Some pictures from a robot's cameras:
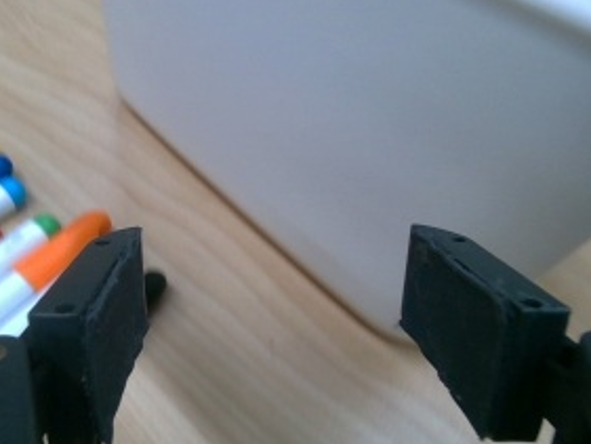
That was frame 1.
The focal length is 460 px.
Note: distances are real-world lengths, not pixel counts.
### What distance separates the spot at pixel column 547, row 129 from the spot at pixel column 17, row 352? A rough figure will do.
121 millimeters

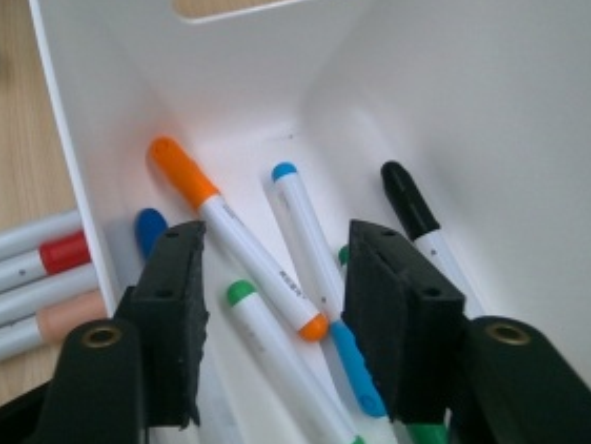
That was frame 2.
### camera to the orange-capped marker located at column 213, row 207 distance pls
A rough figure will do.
236 millimeters

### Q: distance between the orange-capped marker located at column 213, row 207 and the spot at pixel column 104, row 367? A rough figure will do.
180 millimeters

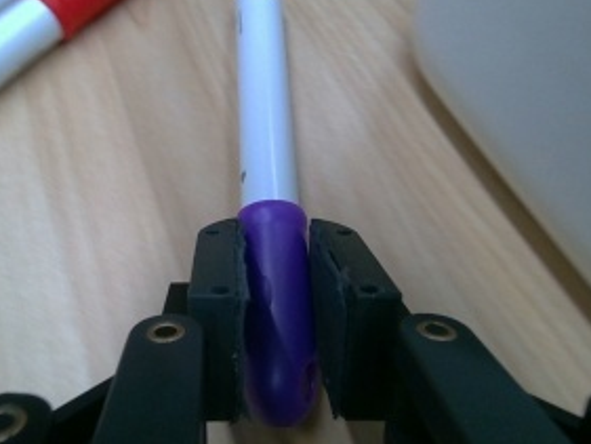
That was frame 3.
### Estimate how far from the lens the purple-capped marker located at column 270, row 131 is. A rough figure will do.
104 millimeters

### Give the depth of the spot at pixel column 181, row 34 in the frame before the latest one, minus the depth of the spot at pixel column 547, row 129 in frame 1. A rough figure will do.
76 millimeters

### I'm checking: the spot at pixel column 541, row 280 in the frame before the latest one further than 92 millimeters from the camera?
Yes

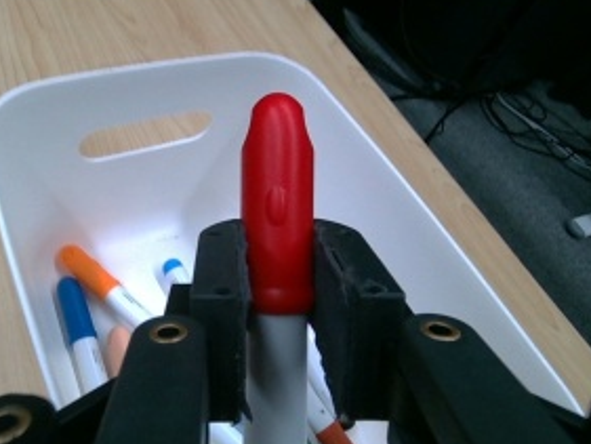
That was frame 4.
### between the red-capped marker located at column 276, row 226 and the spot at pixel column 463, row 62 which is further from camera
The spot at pixel column 463, row 62

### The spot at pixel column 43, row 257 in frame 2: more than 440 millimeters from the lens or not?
No

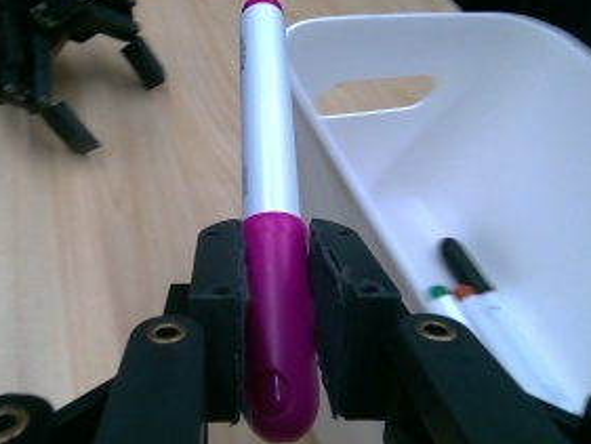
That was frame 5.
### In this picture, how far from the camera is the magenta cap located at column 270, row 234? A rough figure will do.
101 millimeters

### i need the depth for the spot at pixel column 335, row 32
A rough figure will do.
225 millimeters

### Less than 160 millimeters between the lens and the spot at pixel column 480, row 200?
No

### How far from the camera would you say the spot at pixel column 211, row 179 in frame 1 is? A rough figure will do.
236 millimeters

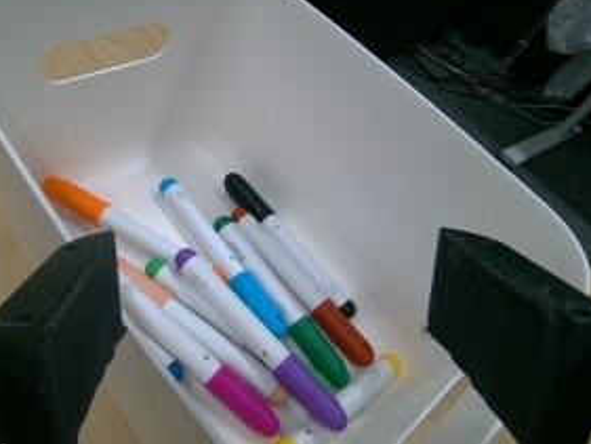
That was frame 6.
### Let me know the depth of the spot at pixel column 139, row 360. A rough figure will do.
134 millimeters

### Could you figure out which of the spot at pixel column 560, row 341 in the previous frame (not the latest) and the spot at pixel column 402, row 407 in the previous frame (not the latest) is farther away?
The spot at pixel column 560, row 341 in the previous frame (not the latest)

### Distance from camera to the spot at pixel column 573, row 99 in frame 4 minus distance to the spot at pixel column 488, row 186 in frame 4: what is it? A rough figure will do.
462 millimeters

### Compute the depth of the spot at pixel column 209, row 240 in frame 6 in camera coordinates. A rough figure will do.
300 millimeters

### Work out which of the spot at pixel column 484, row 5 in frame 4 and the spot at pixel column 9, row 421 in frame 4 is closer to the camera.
The spot at pixel column 9, row 421 in frame 4

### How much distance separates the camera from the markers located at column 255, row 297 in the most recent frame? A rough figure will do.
281 millimeters

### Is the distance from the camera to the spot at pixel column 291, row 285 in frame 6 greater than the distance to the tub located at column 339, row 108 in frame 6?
Yes

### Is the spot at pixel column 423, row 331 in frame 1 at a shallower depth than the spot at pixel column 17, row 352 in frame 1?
No

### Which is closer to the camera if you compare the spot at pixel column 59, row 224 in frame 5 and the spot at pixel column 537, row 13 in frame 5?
The spot at pixel column 59, row 224 in frame 5

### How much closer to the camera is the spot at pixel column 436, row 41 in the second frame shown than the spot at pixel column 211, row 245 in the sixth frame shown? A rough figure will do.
72 millimeters

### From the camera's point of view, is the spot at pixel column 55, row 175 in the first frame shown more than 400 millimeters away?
No

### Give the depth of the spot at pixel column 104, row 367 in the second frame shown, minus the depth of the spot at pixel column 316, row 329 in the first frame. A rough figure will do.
-149 millimeters

